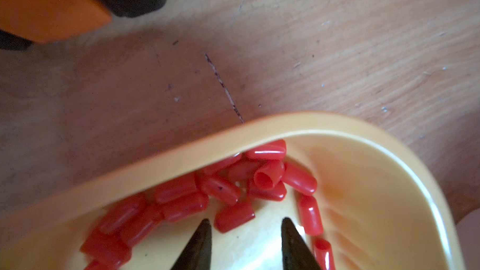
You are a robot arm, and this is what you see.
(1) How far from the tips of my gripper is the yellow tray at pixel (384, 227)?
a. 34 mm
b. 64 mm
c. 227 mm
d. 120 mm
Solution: b. 64 mm
